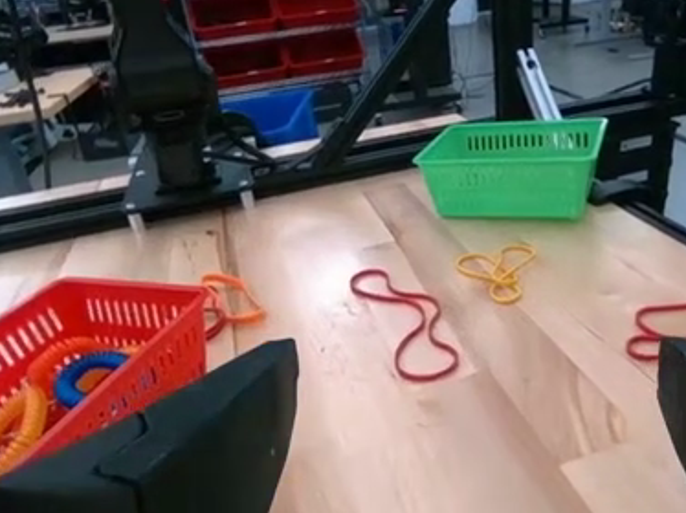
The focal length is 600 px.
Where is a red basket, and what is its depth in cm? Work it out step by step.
Location: (320, 4)
Edge pixels: (275, 9), (355, 1)
Span in the image = √((355 − 275)² + (9 − 1)²) = 80 px
Physical span ≈ 47.3 cm
Distance = focal length × physical span / span in the image = 600 × 47.3 / 80 = 354.8 cm
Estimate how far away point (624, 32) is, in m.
4.450
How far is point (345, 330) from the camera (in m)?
0.388
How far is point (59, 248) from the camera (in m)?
0.553
